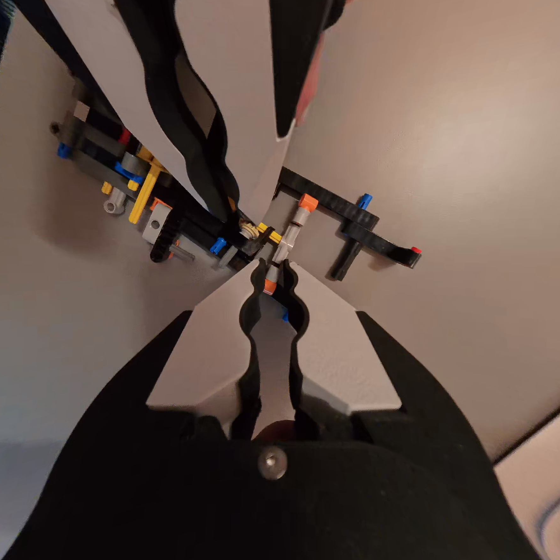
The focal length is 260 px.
Out of pixel <42, 349> and pixel <258, 74>, which one is the farther away?

pixel <42, 349>

How far does the camera sit from pixel <197, 142>? In m, please.

0.106

How much distance separates the camera from pixel <374, 211>? In m, please.

0.146

